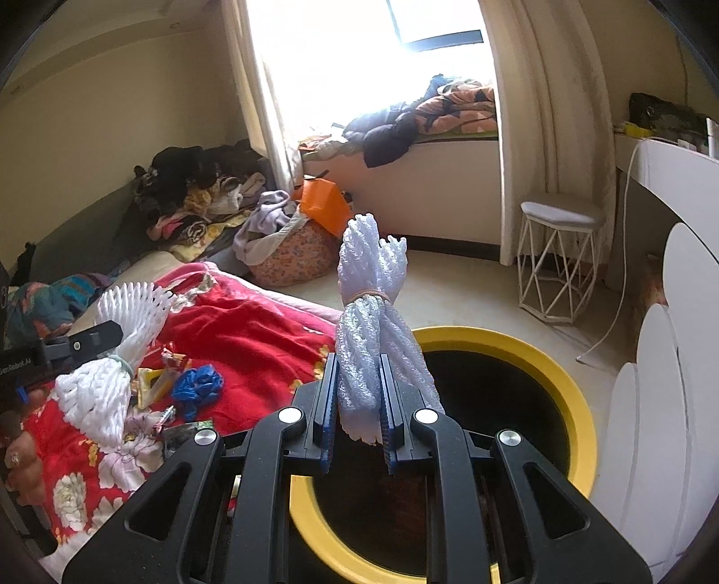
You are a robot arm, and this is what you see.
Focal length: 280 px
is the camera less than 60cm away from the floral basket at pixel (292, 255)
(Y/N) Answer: N
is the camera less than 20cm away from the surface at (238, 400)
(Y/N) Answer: N
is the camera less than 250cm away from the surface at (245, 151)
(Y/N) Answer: Y
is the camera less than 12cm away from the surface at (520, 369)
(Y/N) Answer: N
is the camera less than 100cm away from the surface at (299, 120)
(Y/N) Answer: N
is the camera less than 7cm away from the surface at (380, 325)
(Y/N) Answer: N
